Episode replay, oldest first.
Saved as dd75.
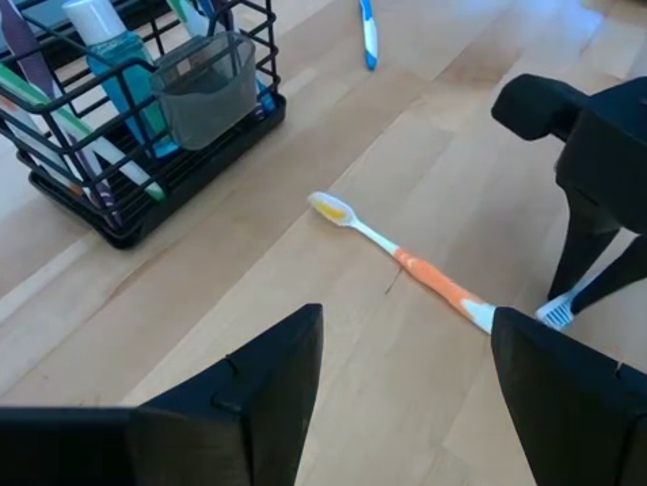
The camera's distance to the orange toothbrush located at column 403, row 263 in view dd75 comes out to 10.6 inches.
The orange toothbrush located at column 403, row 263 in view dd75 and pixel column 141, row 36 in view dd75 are 12.2 inches apart.
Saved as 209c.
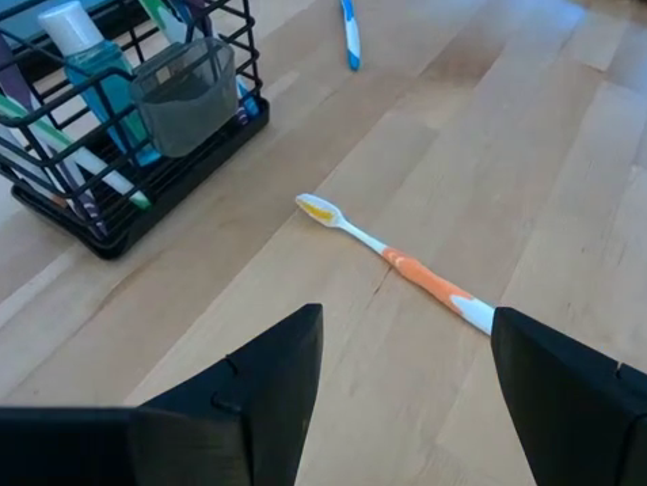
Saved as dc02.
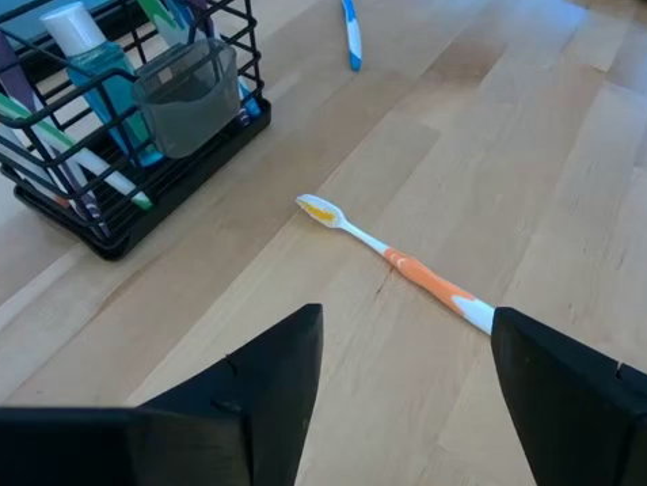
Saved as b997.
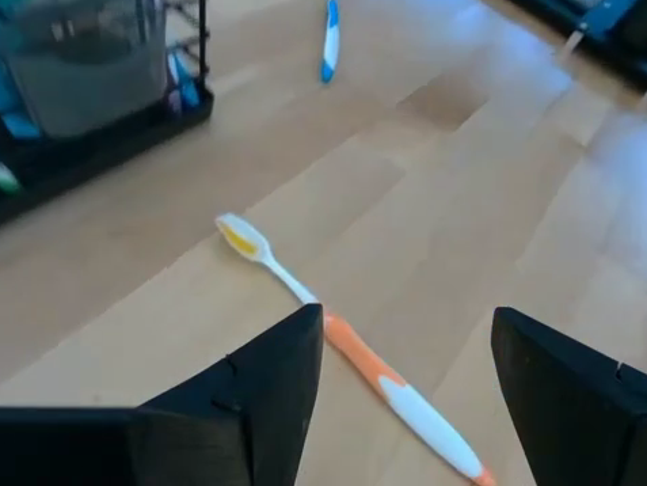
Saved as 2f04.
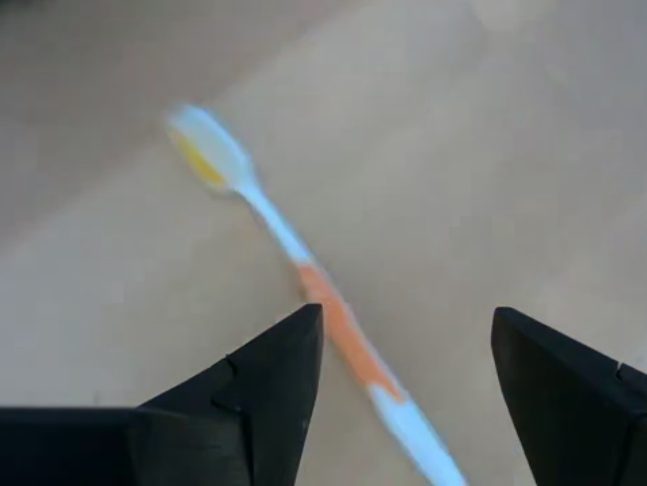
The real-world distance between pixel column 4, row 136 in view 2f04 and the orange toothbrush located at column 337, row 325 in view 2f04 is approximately 5.0 inches.
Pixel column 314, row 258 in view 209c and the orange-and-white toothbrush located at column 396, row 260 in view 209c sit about 2.0 inches from each other.
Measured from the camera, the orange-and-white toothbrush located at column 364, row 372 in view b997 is 8.3 inches away.
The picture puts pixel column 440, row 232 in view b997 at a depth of 10.9 inches.
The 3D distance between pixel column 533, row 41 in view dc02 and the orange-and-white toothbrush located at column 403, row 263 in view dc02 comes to 12.1 inches.
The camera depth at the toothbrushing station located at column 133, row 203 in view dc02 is 10.8 inches.
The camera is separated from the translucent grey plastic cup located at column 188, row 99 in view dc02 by 9.4 inches.
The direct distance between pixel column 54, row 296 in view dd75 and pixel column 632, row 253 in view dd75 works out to 12.2 inches.
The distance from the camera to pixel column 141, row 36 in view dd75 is 15.6 inches.
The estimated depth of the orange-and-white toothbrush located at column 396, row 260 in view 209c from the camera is 10.6 inches.
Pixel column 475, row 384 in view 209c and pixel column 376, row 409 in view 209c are 2.2 inches apart.
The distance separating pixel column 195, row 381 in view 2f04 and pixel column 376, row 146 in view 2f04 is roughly 4.9 inches.
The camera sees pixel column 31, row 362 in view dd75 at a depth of 9.3 inches.
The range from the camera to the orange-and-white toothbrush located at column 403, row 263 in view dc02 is 10.5 inches.
